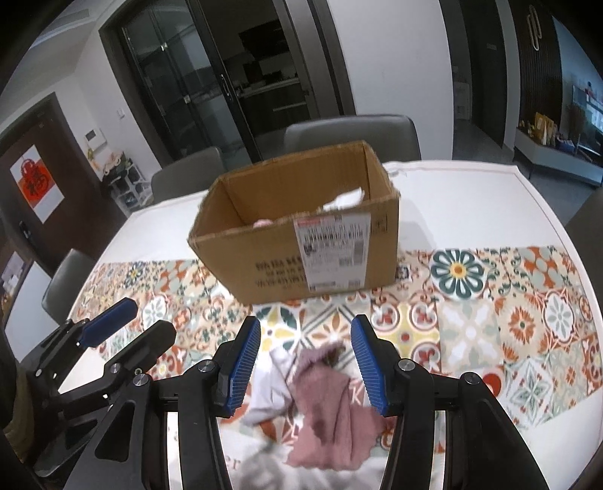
How far is the pink cloth @ [332, 407] from me, looking through this camera? 0.205 metres.
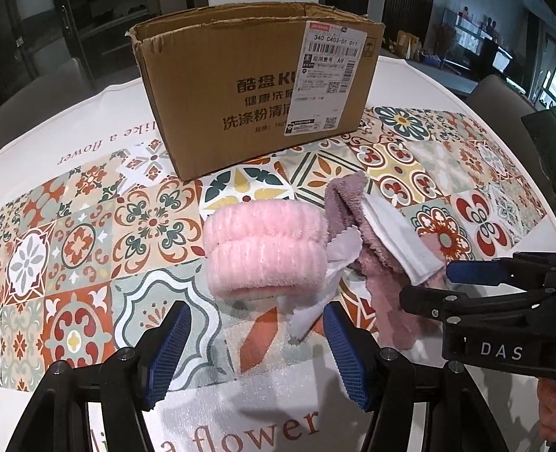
How far is point [310, 172] from me, looking through this camera? 0.252 metres.
